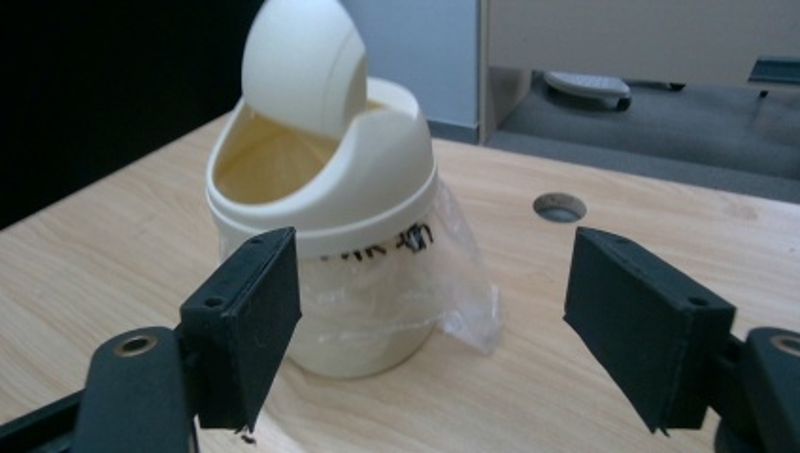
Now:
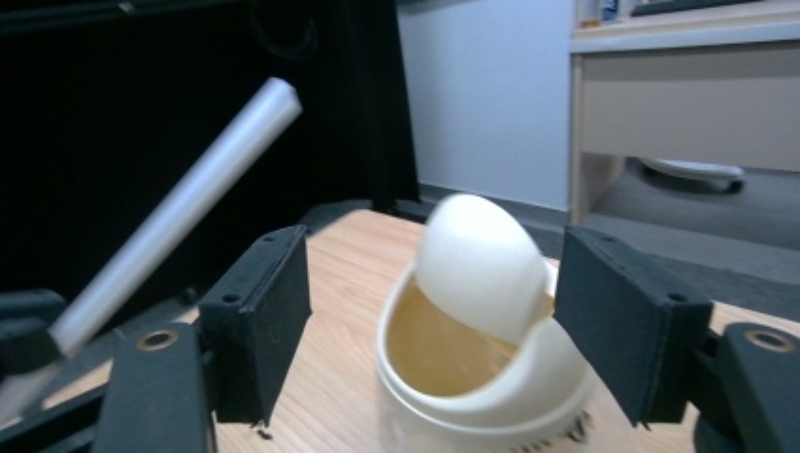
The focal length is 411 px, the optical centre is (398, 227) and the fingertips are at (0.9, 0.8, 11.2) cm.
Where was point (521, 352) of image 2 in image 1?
[341, 144]
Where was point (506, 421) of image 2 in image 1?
[331, 222]
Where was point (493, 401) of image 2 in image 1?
[312, 198]
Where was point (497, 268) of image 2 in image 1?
[309, 47]
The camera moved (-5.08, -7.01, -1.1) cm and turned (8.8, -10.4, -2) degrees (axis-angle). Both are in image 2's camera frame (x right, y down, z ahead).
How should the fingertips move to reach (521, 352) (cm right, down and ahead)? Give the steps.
Match in image 1: (341, 144)
Lens distortion: small
With the camera's turn undone = (341, 144) rotated by (-8.8, 10.4, 2) degrees = (418, 208)
Shift in y = 208 − 352 = -144 px
Pixels from centre = 208 − 227 = -19 px
Depth = (focal length × move down − pixels from centre × move ahead) / shift = (411 × (-7.01) − (-19) × (-1.1)) / (-144) = (-2881.11 − 20.9) / (-144) = -2902.01 / (-144) = 20.2 cm
Right of the camera = (x − centre x) × depth / focal length = (521 − 398) × 20.2 / 411 = 6.0 cm
Down from the camera = (y − centre y) × depth / focal length = (352 − 227) × 20.2 / 411 = 6.1 cm
From the fingertips = (right, down, depth) − fingertips = (6.0, 6.1, 20.2) − (0.9, 0.8, 11.2) = (5.1, 5.3, 9.0) cm
Between the fingers? no
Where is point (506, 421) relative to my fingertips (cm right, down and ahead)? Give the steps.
Match in image 1: (331, 222)
Lens distortion: small
With the camera's turn undone = (331, 222) rotated by (-8.8, 10.4, 2) degrees = (405, 284)
Shift in y = 284 − 421 = -137 px
Pixels from centre = 284 − 227 = 57 px
Depth = (focal length × move down − pixels from centre × move ahead) / shift = (411 × (-7.01) − 57 × (-1.1)) / (-137) = (-2881.11 − (-62.7)) / (-137) = -2818.41 / (-137) = 20.6 cm
Right of the camera = (x − centre x) × depth / focal length = (506 − 398) × 20.6 / 411 = 5.4 cm
Down from the camera = (y − centre y) × depth / focal length = (421 − 227) × 20.6 / 411 = 9.7 cm
From the fingertips = (right, down, depth) − fingertips = (5.4, 9.7, 20.6) − (0.9, 0.8, 11.2) = (4.5, 8.9, 9.4) cm
Between the fingers? no
